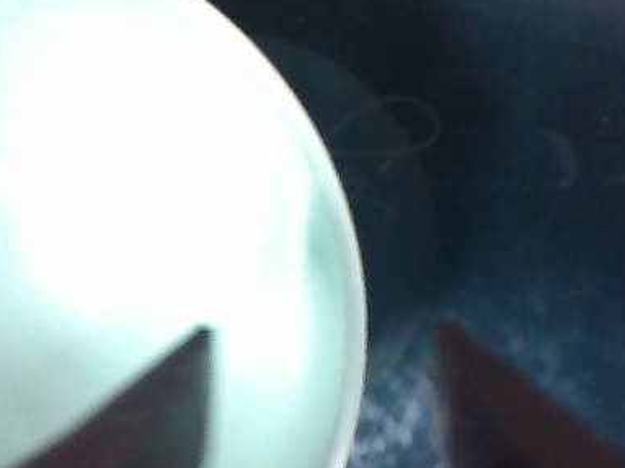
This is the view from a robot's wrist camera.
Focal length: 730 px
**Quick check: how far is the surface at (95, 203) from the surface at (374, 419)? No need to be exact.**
78 mm.

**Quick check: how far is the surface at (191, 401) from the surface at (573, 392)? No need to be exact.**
83 mm.

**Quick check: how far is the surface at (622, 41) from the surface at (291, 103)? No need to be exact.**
76 mm.

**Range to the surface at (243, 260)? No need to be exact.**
158 mm.

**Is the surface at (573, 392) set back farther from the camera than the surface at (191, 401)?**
Yes.

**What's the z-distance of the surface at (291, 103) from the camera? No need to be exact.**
106 mm.

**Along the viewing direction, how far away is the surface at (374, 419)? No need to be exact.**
161 mm.

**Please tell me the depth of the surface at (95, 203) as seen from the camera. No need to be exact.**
166 mm.

